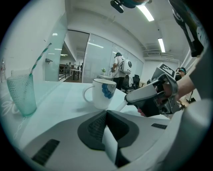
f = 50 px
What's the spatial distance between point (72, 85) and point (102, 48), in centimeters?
It comes to 203.3 cm.
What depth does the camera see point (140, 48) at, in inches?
109.5 in.
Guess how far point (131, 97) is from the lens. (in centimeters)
Approximately 11.3 cm.
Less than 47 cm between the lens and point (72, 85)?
yes
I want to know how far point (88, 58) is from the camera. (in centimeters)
163.6 cm.
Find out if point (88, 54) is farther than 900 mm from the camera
yes
